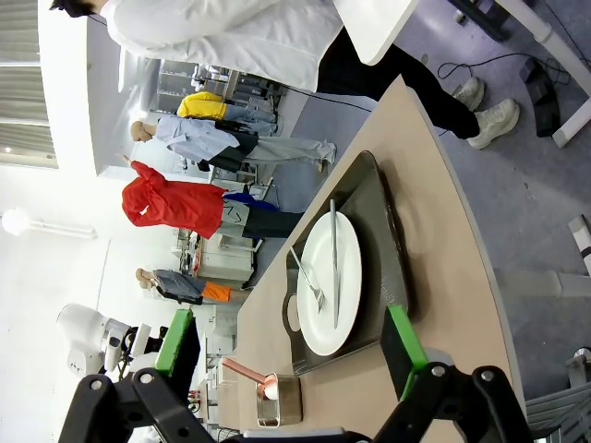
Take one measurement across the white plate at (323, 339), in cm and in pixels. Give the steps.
Real span: about 25.4 cm
Edge pixels: (329, 213), (329, 354)
Apparent span = 354 - 213 = 141 px
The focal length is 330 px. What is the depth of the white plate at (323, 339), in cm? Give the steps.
Depth = focal length * real span / apparent span = 330 * 25.4 / 141 = 59.4 cm
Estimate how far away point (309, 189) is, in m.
3.16
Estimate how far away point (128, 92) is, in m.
3.93
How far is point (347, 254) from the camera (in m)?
0.54
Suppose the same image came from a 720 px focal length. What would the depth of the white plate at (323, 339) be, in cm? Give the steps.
Depth = focal length * real span / apparent span = 720 * 25.4 / 141 = 129.7 cm
